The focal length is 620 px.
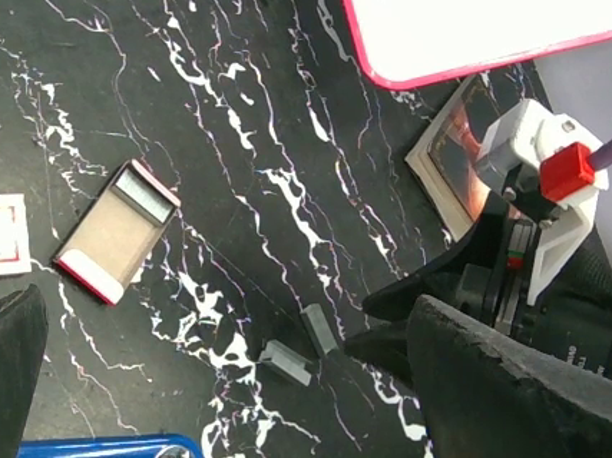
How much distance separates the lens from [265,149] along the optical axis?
41.2cm

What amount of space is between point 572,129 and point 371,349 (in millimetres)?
159

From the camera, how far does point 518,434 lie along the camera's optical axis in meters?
0.096

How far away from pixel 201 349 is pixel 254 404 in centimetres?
5.1

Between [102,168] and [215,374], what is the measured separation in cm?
13.5

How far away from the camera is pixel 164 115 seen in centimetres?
36.2

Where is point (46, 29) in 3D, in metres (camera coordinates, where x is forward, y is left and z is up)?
(0.319, 0.140, 0.108)

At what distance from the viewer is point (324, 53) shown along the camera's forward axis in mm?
466

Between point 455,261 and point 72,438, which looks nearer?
point 72,438

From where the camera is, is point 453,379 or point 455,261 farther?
point 455,261

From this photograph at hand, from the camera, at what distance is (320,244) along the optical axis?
1.419 ft

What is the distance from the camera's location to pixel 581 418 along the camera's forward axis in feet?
0.265

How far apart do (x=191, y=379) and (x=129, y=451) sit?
55mm

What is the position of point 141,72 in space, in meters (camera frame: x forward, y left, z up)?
(0.355, 0.097, 0.092)

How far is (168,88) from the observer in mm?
367

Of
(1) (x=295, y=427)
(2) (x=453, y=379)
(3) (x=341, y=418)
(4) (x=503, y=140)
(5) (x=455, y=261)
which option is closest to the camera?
(2) (x=453, y=379)

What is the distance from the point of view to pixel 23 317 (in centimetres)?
13.0

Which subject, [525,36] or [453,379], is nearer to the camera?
[453,379]

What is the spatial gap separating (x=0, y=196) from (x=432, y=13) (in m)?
0.297

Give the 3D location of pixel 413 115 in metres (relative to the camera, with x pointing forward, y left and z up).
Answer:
(0.529, -0.087, 0.095)

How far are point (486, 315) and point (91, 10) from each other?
0.265 meters

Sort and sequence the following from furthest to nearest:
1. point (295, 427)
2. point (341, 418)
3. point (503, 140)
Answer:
1. point (341, 418)
2. point (295, 427)
3. point (503, 140)

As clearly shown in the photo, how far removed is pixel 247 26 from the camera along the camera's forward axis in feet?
1.373
